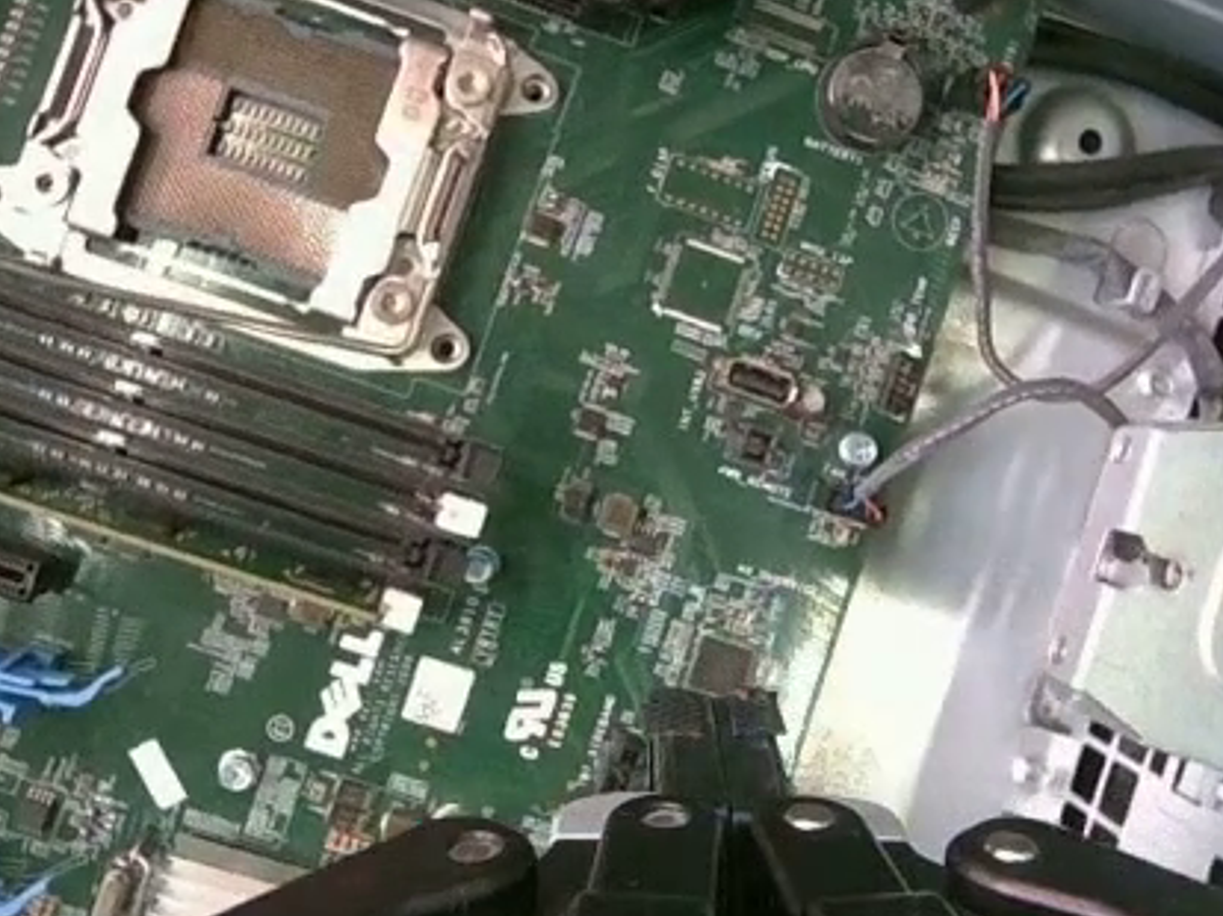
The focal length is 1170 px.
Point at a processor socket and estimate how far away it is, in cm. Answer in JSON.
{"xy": [261, 125], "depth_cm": 23.2}
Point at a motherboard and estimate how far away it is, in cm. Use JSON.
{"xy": [308, 347], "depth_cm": 23.2}
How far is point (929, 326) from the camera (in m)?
0.248
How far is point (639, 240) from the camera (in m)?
0.241
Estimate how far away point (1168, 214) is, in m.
0.274
